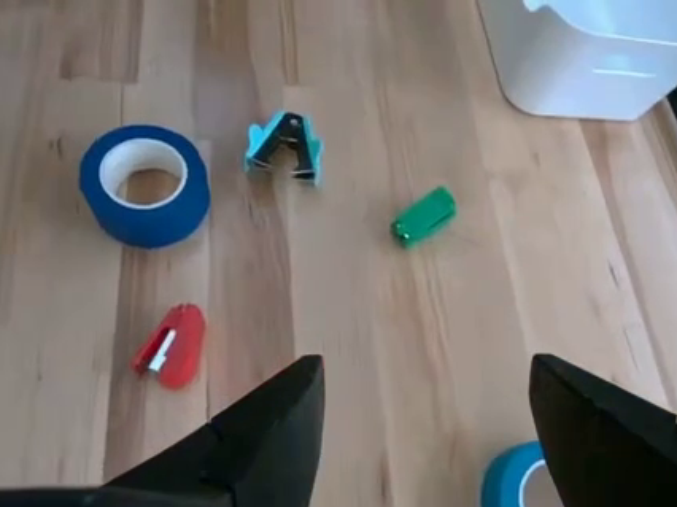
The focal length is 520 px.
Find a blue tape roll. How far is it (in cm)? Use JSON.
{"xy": [139, 148], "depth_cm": 27.5}
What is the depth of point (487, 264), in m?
0.320
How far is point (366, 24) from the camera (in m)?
0.380
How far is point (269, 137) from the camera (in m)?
0.303
